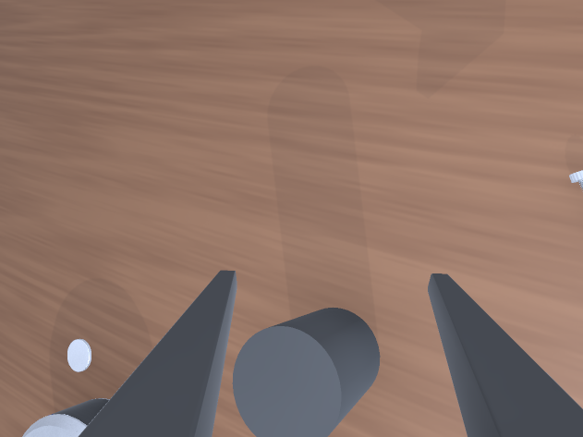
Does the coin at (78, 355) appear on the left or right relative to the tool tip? left
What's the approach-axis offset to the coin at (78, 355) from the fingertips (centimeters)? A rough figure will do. 6 centimeters
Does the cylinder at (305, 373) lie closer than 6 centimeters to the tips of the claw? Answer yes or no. yes
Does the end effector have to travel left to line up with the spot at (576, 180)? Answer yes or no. no
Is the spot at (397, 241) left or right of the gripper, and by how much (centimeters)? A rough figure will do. right by 3 centimeters
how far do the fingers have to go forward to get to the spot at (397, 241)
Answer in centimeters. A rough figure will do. 4 centimeters
